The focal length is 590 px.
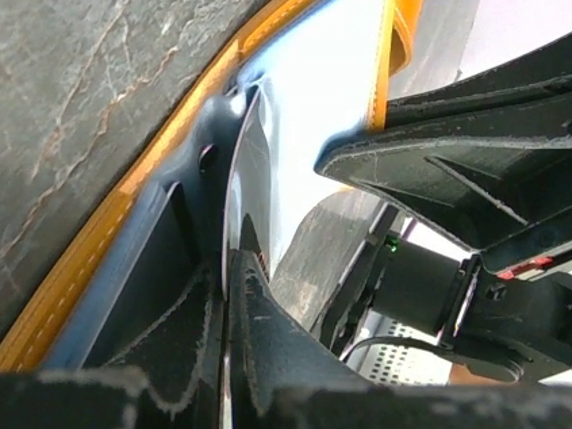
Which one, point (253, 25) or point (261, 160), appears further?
point (261, 160)

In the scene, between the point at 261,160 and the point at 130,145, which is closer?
the point at 130,145

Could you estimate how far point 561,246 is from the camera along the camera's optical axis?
21.2cm

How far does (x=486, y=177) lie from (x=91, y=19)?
6.40 inches

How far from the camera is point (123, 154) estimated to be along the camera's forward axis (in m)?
0.103

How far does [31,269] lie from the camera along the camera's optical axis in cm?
9.1

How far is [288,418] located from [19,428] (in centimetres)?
1.5

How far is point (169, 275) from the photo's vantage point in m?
0.128

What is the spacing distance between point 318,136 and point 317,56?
33mm

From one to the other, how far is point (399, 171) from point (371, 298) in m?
0.262

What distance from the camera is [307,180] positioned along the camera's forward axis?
0.201 meters

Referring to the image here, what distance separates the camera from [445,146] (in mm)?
194

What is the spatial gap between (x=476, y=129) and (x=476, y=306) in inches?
10.28

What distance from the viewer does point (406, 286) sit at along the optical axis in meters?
0.446

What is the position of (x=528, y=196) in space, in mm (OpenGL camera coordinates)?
(86, 7, -217)

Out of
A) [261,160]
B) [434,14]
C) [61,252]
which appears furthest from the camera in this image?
[434,14]

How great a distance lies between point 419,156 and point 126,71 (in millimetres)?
126

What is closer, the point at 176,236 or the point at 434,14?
the point at 176,236

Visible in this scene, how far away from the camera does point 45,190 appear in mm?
87

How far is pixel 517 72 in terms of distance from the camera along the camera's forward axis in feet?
0.643

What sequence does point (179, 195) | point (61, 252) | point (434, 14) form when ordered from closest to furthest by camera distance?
point (61, 252) → point (179, 195) → point (434, 14)

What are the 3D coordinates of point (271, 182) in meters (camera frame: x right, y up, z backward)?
(-0.005, 0.010, -0.174)

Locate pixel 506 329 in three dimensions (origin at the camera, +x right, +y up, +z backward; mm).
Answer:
(146, -76, -406)
